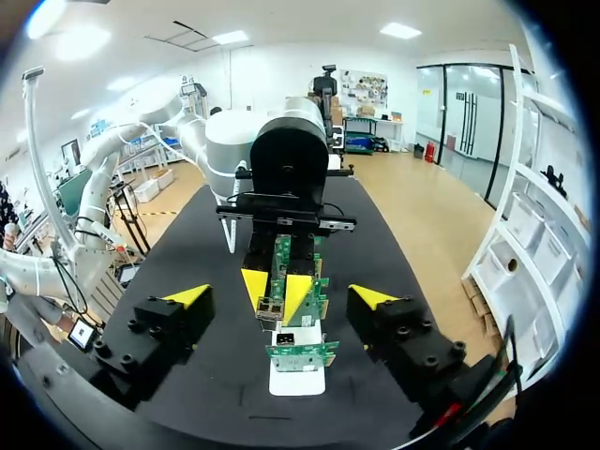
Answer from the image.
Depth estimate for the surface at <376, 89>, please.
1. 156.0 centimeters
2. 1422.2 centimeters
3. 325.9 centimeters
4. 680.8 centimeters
3. 325.9 centimeters
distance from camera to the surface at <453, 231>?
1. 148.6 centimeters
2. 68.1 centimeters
1. 148.6 centimeters
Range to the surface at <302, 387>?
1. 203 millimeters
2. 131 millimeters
1. 203 millimeters
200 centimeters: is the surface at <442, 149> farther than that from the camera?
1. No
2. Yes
2. Yes
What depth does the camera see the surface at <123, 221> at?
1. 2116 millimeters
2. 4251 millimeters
1. 2116 millimeters
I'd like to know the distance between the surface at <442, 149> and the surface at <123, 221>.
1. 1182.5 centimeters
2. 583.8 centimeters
2. 583.8 centimeters
